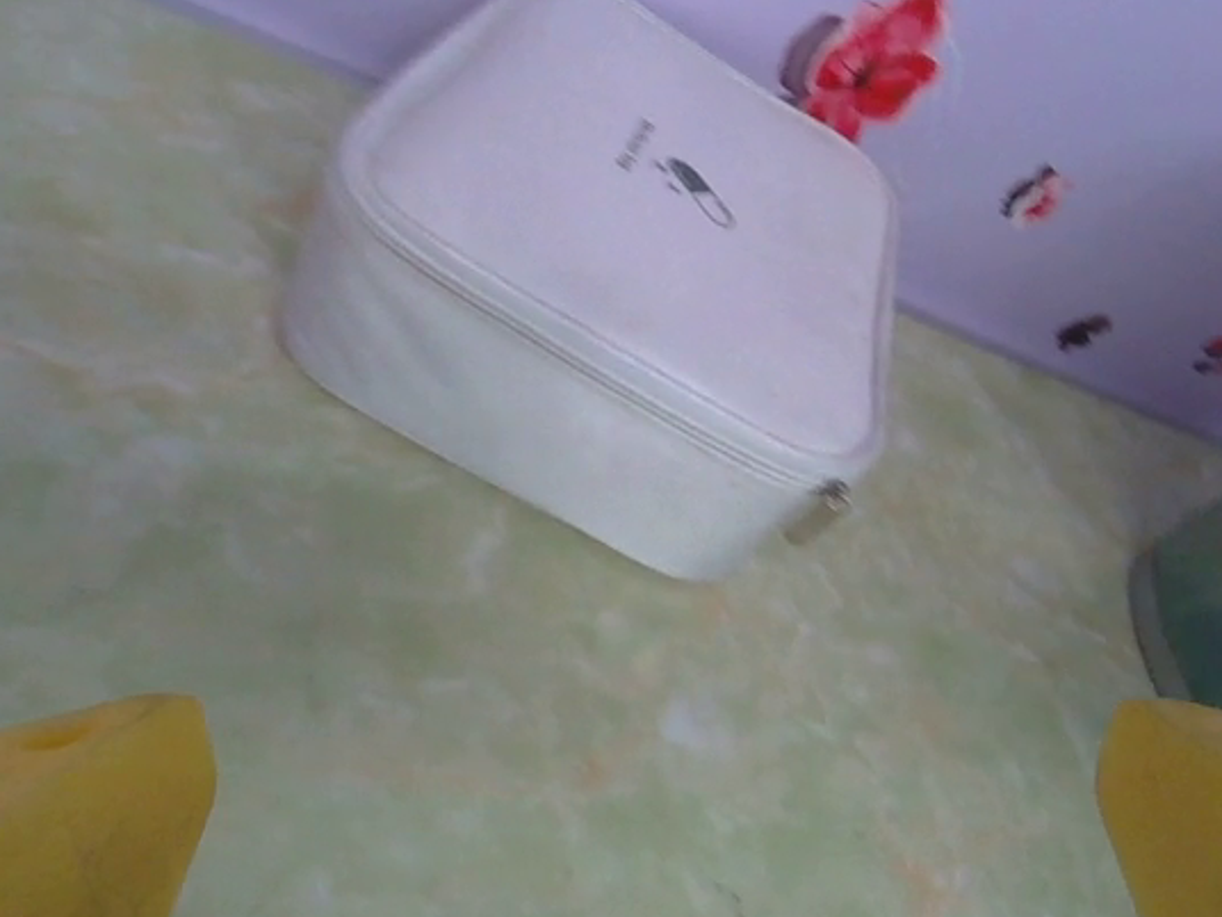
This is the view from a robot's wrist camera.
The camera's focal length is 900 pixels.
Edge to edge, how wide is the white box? about 22.4 cm
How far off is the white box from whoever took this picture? about 32.1 cm
